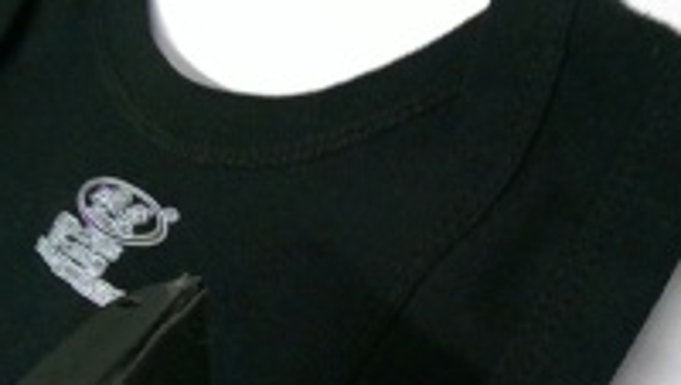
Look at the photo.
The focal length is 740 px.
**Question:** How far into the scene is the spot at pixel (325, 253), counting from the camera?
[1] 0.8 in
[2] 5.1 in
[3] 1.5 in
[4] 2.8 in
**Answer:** 2

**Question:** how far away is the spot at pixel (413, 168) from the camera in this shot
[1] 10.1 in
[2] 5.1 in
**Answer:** 2

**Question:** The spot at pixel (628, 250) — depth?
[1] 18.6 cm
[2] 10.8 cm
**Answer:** 2

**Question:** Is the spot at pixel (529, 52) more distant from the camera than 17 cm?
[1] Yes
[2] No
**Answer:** 2

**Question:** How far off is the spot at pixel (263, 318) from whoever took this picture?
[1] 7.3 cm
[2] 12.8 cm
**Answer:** 2

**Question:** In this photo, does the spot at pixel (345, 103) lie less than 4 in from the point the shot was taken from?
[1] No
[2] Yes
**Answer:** 1

